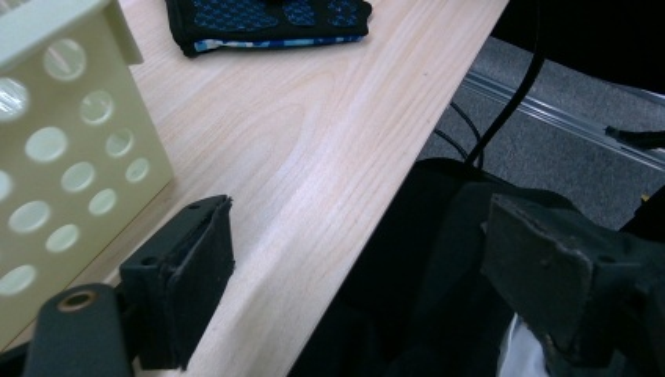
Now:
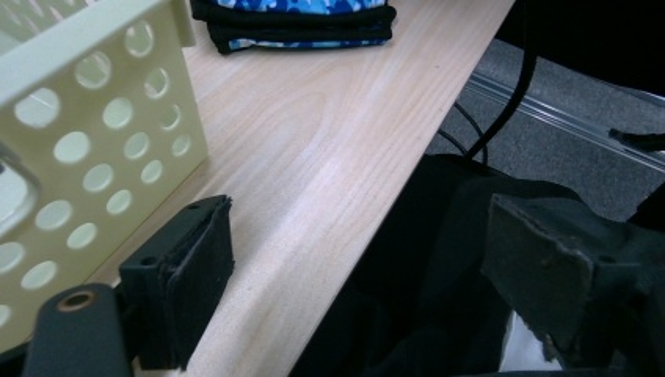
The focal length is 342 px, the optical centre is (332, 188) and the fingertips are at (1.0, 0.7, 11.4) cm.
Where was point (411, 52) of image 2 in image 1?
[398, 58]
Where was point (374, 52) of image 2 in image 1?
[357, 58]
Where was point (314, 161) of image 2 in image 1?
[289, 181]
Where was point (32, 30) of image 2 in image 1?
out of view
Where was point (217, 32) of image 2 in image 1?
[180, 33]
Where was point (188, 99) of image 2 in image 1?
[142, 121]
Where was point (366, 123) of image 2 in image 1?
[347, 137]
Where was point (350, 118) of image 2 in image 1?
[329, 132]
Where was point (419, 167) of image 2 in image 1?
[405, 185]
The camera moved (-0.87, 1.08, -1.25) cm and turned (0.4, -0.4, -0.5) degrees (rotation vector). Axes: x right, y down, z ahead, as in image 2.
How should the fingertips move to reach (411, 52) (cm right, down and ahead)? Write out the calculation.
Same point in image 1: (398, 58)
Lens distortion: small
With the camera's turn undone = (398, 58) rotated by (-0.4, 0.4, 0.5) degrees = (401, 61)
Parallax in x = 401 - 411 = -10 px
Pixels from centre = 401 - 332 = 69 px
Depth = (focal length * move right - pixels from centre * move ahead) / parallax = (342 * (-0.87) - 69 * (-1.25)) / (-10) = (-297.54 - (-86.25)) / (-10) = -211.29 / (-10) = 21.1 cm
Right of the camera = (x - centre x) * depth / focal length = (411 - 332) * 21.1 / 342 = 4.9 cm
Down from the camera = (y - centre y) * depth / focal length = (52 - 188) * 21.1 / 342 = -8.4 cm
Offset = (right, down, depth) - fingertips = (4.9, -8.4, 21.1) - (1.0, 0.7, 11.4) = (3.9, -9.1, 9.7) cm
Is that point where the fingertips would close? no
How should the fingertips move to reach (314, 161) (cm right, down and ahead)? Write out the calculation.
Same point in image 1: (289, 181)
Lens distortion: small
With the camera's turn undone = (289, 181) rotated by (-0.4, 0.4, 0.5) degrees = (291, 183)
Parallax in x = 291 - 314 = -23 px
Pixels from centre = 291 - 332 = -41 px
Depth = (focal length * move right - pixels from centre * move ahead) / parallax = (342 * (-0.87) - (-41) * (-1.25)) / (-23) = (-297.54 - 51.25) / (-23) = -348.79 / (-23) = 15.2 cm
Right of the camera = (x - centre x) * depth / focal length = (314 - 332) * 15.2 / 342 = -0.8 cm
Down from the camera = (y - centre y) * depth / focal length = (161 - 188) * 15.2 / 342 = -1.2 cm
Offset = (right, down, depth) - fingertips = (-0.8, -1.2, 15.2) - (1.0, 0.7, 11.4) = (-1.8, -1.9, 3.8) cm
Is that point where the fingertips would close? no
